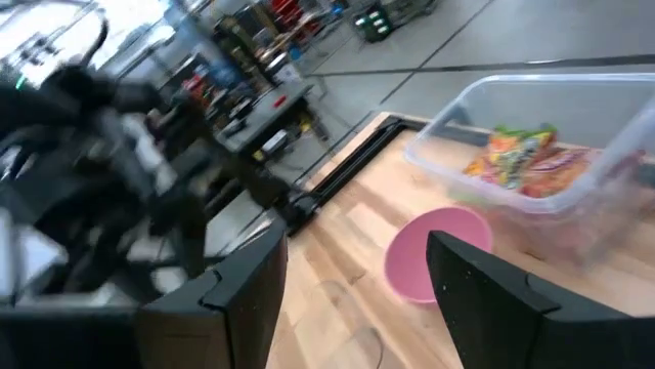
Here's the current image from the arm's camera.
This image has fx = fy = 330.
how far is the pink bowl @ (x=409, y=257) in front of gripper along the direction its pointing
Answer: 12.8in
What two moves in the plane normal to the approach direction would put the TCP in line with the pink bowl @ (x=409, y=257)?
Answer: right: 4.3in and down: 8.4in
